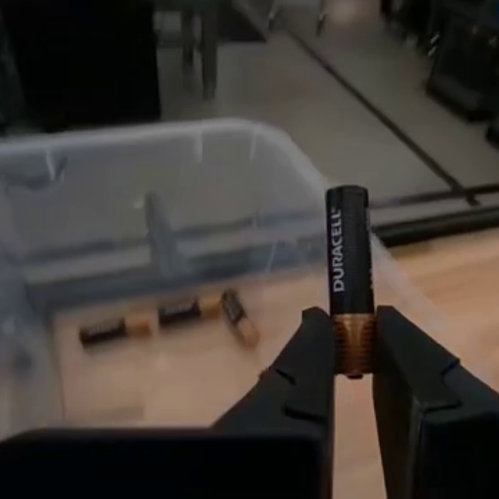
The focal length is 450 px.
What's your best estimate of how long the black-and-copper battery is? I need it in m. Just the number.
0.043

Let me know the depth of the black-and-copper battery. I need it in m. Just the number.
0.100

